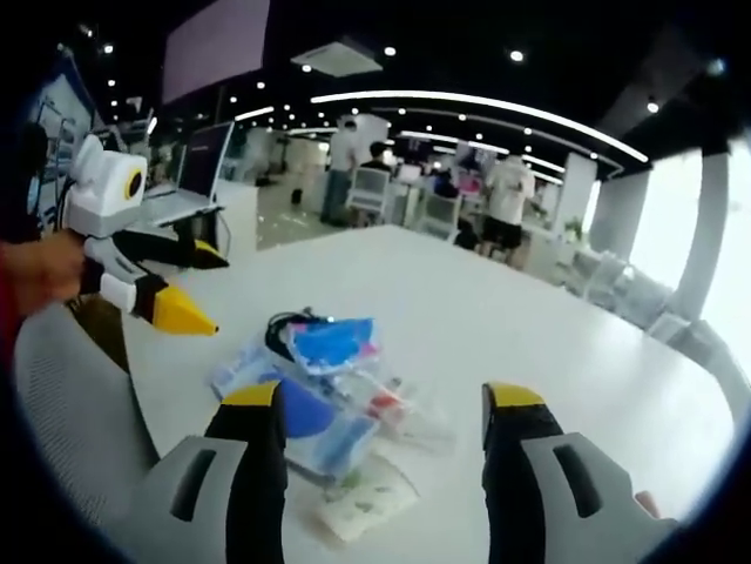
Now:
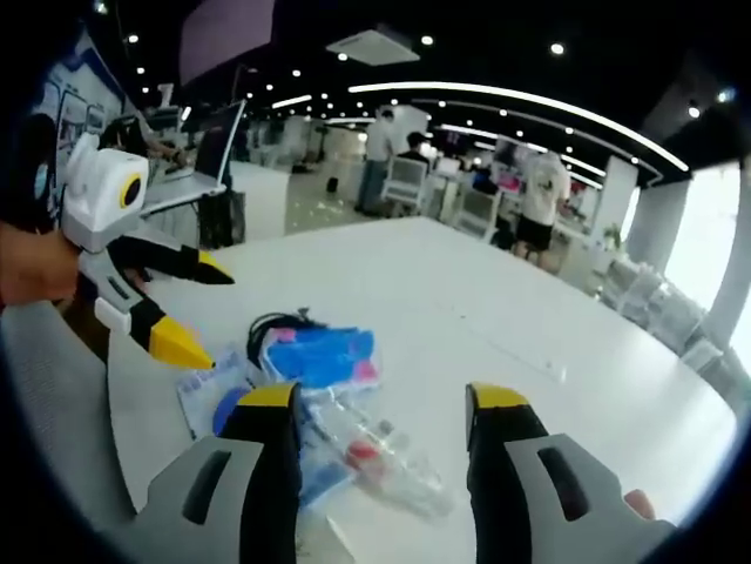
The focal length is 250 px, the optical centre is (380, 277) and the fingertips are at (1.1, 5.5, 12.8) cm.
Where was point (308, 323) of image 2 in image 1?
[314, 319]
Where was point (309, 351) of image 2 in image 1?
[321, 338]
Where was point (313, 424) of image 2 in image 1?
[338, 392]
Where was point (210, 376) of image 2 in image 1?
[241, 367]
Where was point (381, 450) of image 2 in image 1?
[397, 398]
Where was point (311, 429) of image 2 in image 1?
[337, 396]
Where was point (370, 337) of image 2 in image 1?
[369, 324]
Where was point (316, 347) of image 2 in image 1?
[325, 334]
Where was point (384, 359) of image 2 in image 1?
[383, 339]
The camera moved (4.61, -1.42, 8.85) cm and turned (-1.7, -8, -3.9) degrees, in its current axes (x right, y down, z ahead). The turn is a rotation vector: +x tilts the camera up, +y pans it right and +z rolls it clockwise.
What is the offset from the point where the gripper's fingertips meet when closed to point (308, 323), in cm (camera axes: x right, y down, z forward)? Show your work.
In image 1: (314, 319)
Lens distortion: small
Corrected for the turn = (314, 319) rotated by (1.7, 8, 3.9) degrees = (348, 307)
Parallax in x = 348 - 308 = 40 px
Pixels from centre = 348 - 380 = -32 px
Depth = (focal length * move right - pixels from centre * move ahead) / parallax = (250 * 4.61 - (-32) * 8.85) / 40 = (1152.5 - (-283.2)) / 40 = 1435.7 / 40 = 35.9 cm
Right of the camera: about -10.9 cm
Down from the camera: about 6.9 cm
From the fingertips = (right, down, depth) - fingertips = (-10.9, 6.9, 35.9) - (1.1, 5.5, 12.8) = (-12.0, 1.4, 23.1) cm
Between the fingers? no
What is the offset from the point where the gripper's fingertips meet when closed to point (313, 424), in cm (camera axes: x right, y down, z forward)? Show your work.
In image 1: (338, 392)
Lens distortion: too large to triangulate
Depth by eye: about 22.3 cm
Right of the camera: about -7.0 cm
Down from the camera: about 15.5 cm
From the fingertips = (right, down, depth) - fingertips = (-7.0, 15.5, 22.3) - (1.1, 5.5, 12.8) = (-8.1, 10.0, 9.5) cm
Between the fingers? no
